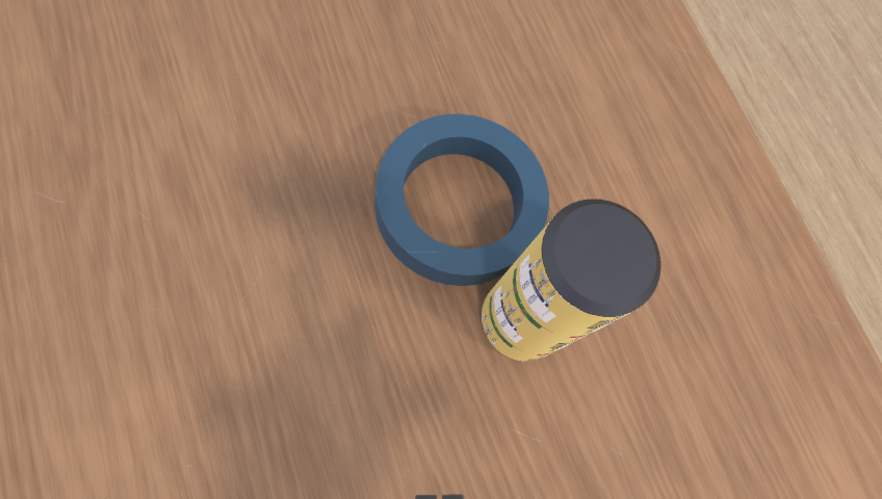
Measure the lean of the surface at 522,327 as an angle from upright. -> 0°
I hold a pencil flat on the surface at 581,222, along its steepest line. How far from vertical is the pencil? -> 90°
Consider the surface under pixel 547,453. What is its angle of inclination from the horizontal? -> 0°
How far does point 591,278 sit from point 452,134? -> 0.172 m
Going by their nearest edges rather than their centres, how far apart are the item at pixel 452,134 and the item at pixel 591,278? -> 0.004 m
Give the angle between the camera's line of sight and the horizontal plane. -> 69°
